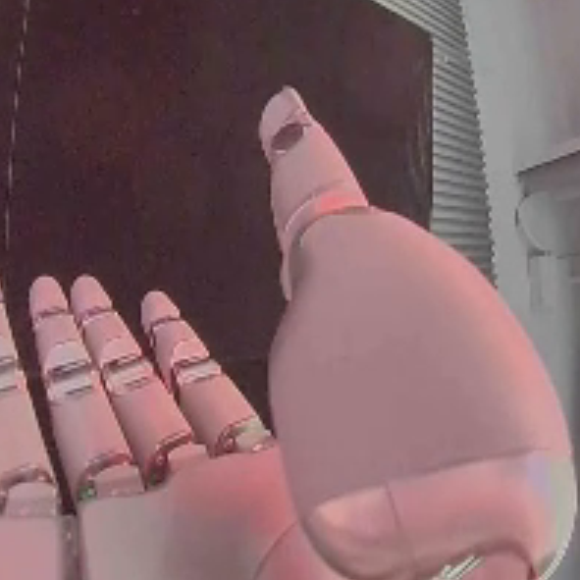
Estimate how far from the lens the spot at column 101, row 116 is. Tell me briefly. Maybe 690mm.
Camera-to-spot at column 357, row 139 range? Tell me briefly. Estimated at 1034mm.
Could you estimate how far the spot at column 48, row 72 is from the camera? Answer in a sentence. It's about 623mm away.
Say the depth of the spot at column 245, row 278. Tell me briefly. Maybe 886mm.
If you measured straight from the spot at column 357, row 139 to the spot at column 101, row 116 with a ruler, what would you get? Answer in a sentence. It's about 659mm.
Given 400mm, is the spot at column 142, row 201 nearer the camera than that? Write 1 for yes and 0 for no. 0
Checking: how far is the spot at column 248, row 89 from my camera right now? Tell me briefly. Approximately 849mm.
